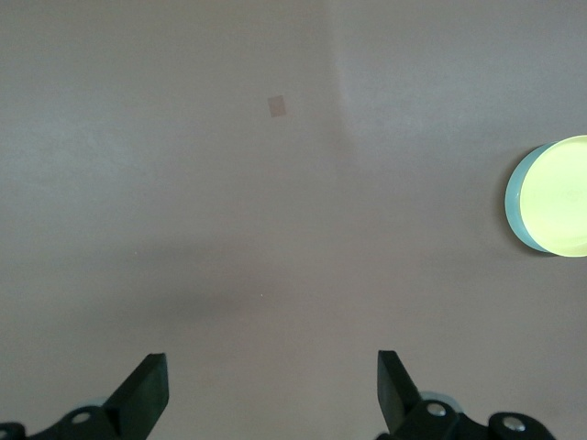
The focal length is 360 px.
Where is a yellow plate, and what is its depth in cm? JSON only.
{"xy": [559, 194], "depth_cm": 54.7}
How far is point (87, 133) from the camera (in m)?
0.557
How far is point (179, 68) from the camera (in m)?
0.542
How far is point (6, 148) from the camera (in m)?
0.561
